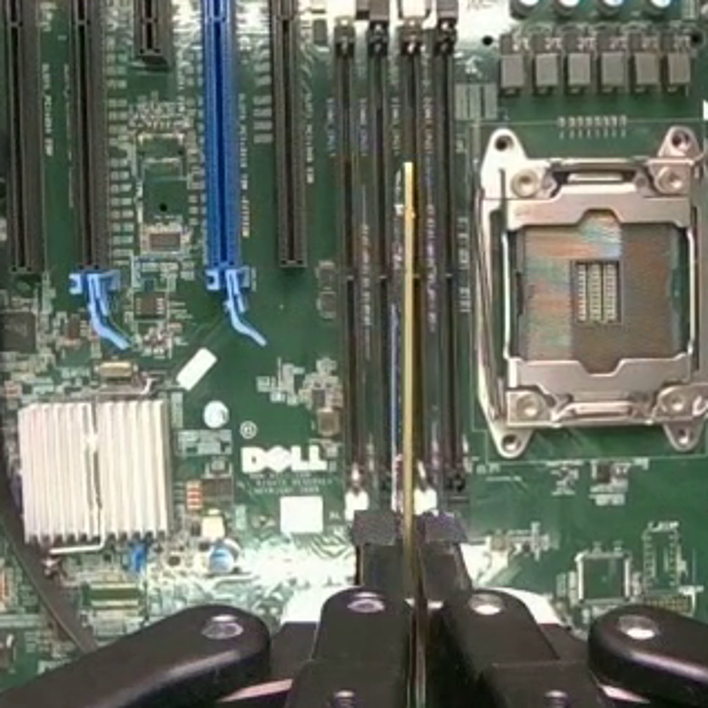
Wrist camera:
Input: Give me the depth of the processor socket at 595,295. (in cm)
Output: 27.7 cm.
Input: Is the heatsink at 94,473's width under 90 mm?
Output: Yes.
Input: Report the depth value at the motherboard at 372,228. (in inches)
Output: 10.8 in.
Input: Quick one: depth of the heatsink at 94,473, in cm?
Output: 27.0 cm.
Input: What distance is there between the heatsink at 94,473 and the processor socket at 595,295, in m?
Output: 0.166 m.
